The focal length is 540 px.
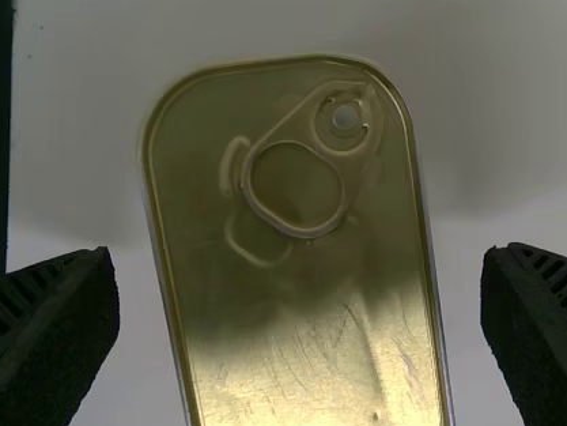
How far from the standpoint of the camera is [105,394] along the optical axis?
0.161m

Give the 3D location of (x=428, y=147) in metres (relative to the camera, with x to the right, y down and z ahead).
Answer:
(0.043, -0.019, 0.154)

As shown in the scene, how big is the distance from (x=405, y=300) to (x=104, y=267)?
6.3cm

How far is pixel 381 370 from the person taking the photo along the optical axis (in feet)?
0.367

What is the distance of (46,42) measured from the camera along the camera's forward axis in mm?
153

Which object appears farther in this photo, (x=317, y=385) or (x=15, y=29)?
(x=15, y=29)

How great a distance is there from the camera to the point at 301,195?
0.358ft

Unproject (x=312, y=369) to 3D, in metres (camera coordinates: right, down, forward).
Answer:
(0.006, 0.033, 0.113)

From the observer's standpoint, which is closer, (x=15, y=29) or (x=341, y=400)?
(x=341, y=400)

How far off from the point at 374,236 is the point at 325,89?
0.031 metres

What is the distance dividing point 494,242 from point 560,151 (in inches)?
1.34

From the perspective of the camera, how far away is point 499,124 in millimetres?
153

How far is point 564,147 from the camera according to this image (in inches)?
6.05

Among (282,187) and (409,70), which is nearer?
(282,187)

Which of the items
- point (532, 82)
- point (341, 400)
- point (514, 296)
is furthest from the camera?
point (532, 82)

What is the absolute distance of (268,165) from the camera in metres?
0.109

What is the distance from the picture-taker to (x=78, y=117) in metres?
0.154

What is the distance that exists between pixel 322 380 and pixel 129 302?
70 mm

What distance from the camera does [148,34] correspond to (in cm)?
15.2

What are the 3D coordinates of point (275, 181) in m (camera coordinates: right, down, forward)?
(-0.001, -0.006, 0.109)

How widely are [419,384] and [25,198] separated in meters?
0.118

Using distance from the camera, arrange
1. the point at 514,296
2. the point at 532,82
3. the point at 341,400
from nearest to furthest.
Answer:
the point at 514,296 → the point at 341,400 → the point at 532,82

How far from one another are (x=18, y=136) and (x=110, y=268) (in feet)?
0.200
